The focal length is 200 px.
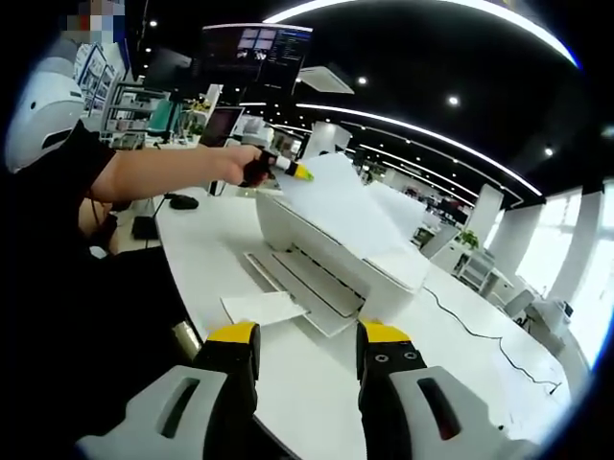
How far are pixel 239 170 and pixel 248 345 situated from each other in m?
0.381

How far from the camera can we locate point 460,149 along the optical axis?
365.0 centimetres

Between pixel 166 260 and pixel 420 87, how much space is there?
12.040 feet

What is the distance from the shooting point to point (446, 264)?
295.1 cm

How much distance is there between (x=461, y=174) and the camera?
4342 mm

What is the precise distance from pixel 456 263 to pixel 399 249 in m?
3.566

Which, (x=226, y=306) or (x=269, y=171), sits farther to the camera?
(x=269, y=171)

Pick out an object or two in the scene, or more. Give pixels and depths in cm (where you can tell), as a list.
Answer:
- white printer (331, 264)
- mouse (182, 201): 54.1 cm
- white table (480, 359)
- white paper sheet (345, 206): 44.2 cm
- thin cable (478, 335)

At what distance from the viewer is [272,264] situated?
431mm

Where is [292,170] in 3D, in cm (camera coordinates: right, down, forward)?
(-3.3, -13.9, 42.4)

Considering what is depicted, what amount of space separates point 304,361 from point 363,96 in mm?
4519

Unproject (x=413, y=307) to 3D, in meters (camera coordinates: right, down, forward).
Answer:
(0.315, 0.218, 0.509)

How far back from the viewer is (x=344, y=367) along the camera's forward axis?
0.265 meters

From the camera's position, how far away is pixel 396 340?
0.260ft

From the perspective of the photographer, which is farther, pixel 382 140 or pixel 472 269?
pixel 382 140

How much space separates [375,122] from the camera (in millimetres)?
4448

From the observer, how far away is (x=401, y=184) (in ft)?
16.031

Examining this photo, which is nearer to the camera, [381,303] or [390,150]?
[381,303]
